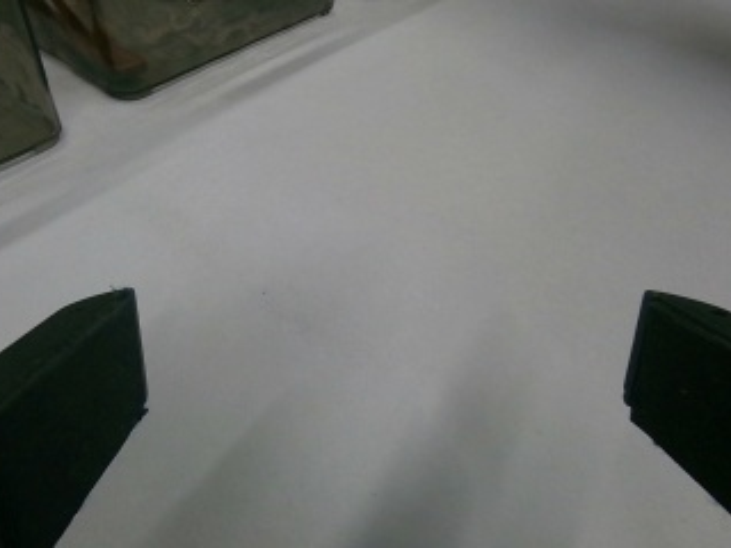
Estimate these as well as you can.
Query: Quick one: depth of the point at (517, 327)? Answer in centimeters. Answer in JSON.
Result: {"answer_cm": 16.6}
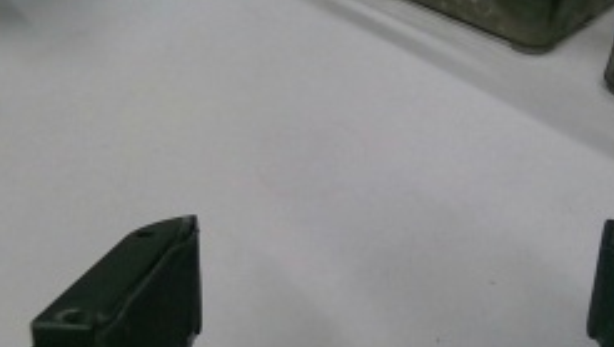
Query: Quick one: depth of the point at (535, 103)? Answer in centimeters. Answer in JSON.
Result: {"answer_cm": 19.7}
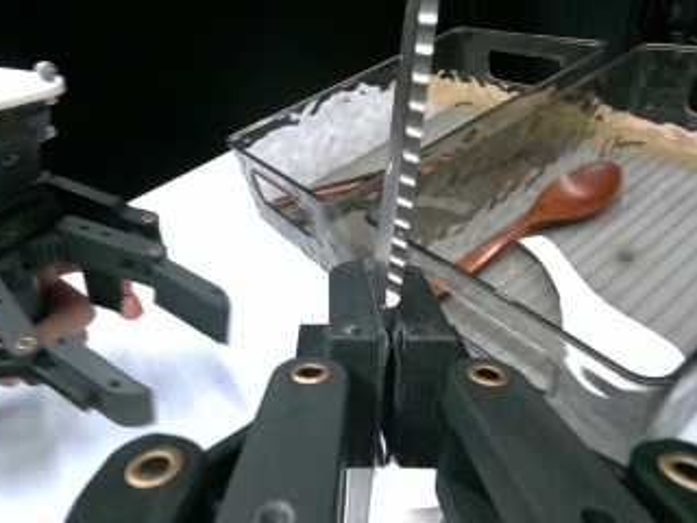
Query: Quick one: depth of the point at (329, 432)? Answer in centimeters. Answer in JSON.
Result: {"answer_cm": 5.7}
